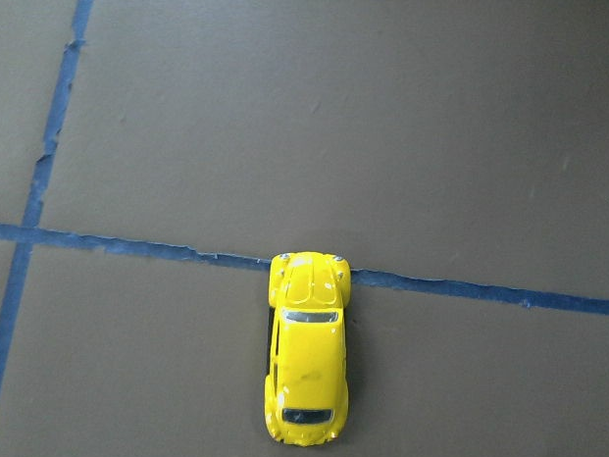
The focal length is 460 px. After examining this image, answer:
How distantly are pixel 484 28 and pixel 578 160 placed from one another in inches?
4.47

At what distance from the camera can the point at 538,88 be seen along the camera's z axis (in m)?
0.32

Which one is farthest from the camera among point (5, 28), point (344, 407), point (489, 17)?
point (489, 17)

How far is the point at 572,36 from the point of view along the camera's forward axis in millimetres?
330

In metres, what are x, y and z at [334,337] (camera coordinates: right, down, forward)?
(0.016, 0.059, 0.245)

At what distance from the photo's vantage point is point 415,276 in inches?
11.36

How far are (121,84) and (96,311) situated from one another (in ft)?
0.48

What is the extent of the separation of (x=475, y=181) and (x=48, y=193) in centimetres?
27.3

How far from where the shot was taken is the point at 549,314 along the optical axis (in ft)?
0.95

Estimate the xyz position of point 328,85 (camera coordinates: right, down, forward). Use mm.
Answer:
(16, -97, 309)

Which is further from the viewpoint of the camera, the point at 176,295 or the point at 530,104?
the point at 530,104

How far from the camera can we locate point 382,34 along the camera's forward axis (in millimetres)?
319

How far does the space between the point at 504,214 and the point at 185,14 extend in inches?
9.98

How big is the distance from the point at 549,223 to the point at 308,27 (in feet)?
0.69

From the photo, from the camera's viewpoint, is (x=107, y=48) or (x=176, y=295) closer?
(x=176, y=295)

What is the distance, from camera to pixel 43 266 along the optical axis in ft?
0.90

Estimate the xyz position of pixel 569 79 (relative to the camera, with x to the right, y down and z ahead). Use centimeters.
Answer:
(18.9, -10.6, 32.3)

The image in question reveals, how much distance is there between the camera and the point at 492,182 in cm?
30.4

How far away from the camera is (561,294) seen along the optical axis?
293 mm

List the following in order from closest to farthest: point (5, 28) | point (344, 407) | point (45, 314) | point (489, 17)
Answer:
point (344, 407)
point (45, 314)
point (5, 28)
point (489, 17)

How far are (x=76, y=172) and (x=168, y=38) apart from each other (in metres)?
0.11

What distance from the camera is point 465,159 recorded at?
1.003 feet
